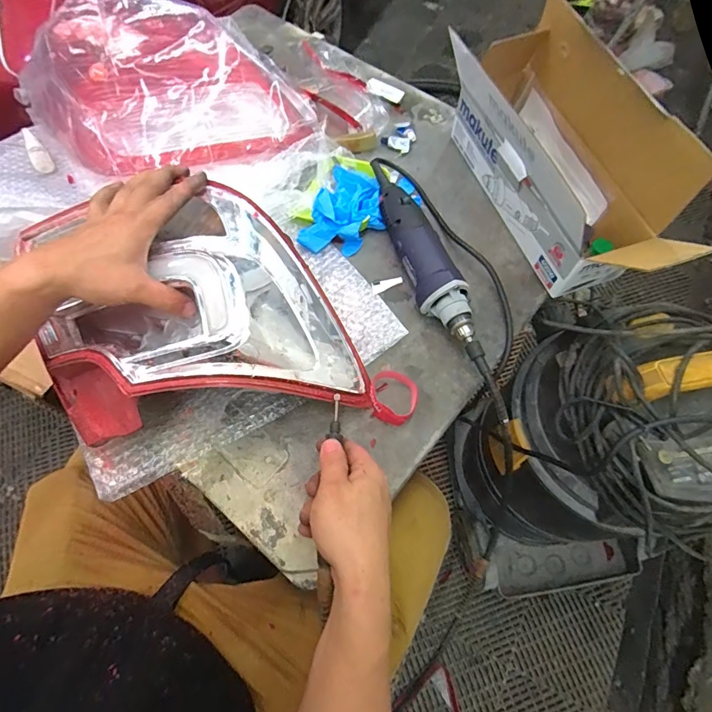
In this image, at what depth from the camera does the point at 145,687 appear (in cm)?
31.2

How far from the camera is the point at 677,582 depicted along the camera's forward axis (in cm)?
109.2

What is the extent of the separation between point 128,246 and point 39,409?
992 mm

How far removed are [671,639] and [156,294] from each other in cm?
137.8

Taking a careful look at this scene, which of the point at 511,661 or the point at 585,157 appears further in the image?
the point at 511,661

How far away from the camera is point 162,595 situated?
18.68 inches

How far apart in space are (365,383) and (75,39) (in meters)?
0.600

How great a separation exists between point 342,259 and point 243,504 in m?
0.323

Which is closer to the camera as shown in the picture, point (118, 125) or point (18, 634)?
point (18, 634)

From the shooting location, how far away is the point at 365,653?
0.310 metres

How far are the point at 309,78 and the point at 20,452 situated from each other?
1.120 m

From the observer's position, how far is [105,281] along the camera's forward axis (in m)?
0.380

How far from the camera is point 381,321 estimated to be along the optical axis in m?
0.522

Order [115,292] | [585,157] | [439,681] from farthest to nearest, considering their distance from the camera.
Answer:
[439,681] → [585,157] → [115,292]

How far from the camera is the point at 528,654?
90.4 cm

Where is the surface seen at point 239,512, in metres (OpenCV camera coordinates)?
(-0.121, 0.162, 0.441)

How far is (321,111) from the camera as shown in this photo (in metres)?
0.694

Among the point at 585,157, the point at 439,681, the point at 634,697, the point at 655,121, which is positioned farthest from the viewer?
the point at 634,697

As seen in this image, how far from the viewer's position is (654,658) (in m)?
1.061

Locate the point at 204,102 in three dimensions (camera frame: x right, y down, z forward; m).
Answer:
(-0.211, -0.352, 0.601)

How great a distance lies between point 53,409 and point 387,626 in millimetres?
1152

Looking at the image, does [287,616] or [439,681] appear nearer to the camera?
[287,616]

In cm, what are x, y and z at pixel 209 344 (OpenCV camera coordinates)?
(-13.1, -1.0, 38.3)
